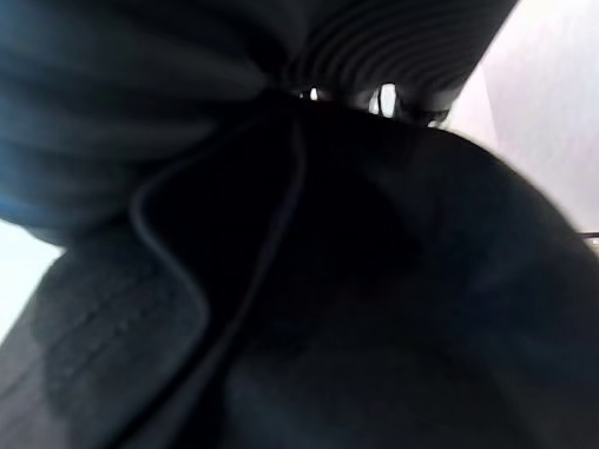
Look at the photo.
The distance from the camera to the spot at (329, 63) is 0.088 meters.
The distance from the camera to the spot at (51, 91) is 0.059 meters.
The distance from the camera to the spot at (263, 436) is 0.059 meters.
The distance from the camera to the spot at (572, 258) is 0.104 meters.
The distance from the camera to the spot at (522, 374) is 0.090 meters.
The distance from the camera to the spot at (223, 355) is 0.063 meters.
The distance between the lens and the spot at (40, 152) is 0.066 meters.
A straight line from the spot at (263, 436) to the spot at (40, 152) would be 0.065 meters long.
